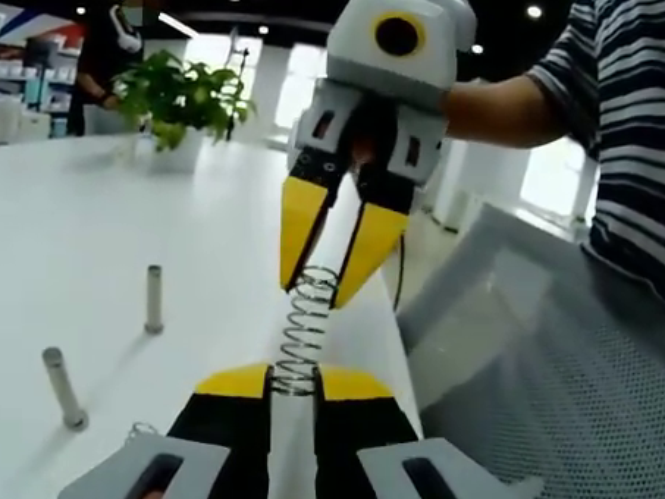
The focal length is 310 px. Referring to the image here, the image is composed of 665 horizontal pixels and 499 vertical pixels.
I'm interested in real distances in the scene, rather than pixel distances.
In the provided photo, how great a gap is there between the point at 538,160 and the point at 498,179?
0.650 m

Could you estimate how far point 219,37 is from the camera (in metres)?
3.991

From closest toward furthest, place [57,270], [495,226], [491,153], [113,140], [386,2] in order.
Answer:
[386,2] < [57,270] < [495,226] < [113,140] < [491,153]

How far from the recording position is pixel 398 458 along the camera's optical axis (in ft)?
0.179

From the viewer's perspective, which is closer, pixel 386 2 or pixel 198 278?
pixel 386 2

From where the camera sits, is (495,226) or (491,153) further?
(491,153)

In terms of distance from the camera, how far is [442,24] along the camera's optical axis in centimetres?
12.4

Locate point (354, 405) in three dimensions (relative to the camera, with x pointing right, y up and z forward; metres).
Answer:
(0.007, -0.045, 0.081)

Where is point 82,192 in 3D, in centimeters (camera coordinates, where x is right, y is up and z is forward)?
(-45.1, 9.3, 42.5)

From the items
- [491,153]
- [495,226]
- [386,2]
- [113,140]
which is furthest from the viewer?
[491,153]

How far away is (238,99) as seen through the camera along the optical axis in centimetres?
73.2

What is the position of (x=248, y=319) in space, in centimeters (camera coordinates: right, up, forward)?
(-7.6, -6.5, 27.6)

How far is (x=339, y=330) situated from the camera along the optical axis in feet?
0.978

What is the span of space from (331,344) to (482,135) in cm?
26.5

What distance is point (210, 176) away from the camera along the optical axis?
0.781m

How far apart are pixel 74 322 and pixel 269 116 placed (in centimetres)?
469.9

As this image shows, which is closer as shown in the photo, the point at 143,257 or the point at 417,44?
the point at 417,44

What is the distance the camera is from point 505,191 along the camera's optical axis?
3.693 meters

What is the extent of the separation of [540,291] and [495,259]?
7.0cm

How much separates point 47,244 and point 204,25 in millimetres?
5282

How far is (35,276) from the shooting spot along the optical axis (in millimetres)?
200

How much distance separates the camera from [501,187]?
3738 millimetres

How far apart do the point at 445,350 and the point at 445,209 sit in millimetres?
4421
